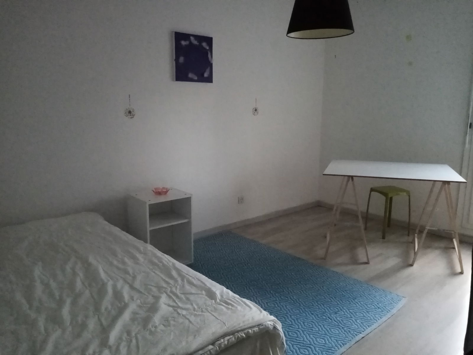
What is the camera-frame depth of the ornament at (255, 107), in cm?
373.6
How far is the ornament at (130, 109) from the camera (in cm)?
285.1
